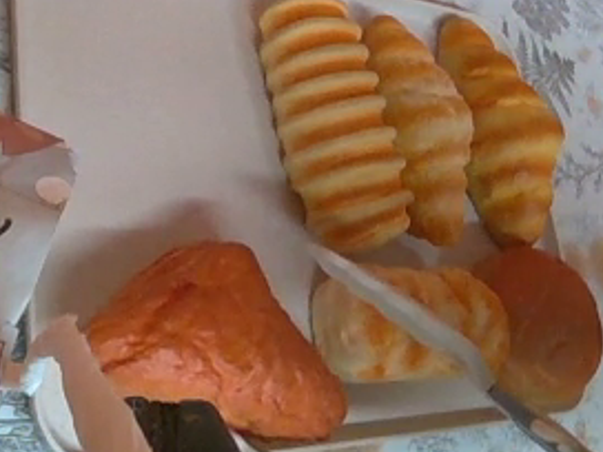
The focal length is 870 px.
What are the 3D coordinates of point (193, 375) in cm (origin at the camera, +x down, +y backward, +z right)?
(5.8, -34.4, -4.3)

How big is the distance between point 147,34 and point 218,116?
5.8 centimetres

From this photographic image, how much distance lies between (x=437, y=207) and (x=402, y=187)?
0.118ft

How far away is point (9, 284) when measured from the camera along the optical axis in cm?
15.5

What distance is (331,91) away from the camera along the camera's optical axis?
46.7 centimetres

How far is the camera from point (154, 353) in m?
0.338

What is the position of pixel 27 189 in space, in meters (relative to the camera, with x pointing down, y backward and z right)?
(-0.007, -0.169, -0.055)

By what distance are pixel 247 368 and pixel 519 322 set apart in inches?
8.29

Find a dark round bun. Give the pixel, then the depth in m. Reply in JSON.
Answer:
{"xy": [544, 322], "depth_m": 0.522}

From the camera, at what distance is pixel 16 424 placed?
35.5 centimetres

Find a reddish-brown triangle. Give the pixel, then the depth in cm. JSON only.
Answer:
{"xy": [213, 333], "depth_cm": 35.2}

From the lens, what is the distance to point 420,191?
1.678 feet

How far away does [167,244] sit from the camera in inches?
16.62

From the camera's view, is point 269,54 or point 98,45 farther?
point 269,54

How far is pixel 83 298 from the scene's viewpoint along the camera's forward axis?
38.5cm

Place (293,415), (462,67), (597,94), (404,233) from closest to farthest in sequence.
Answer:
1. (293,415)
2. (404,233)
3. (462,67)
4. (597,94)

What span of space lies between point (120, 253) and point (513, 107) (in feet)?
0.915

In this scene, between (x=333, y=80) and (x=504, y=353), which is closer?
(x=333, y=80)

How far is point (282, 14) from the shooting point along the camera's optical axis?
476 millimetres
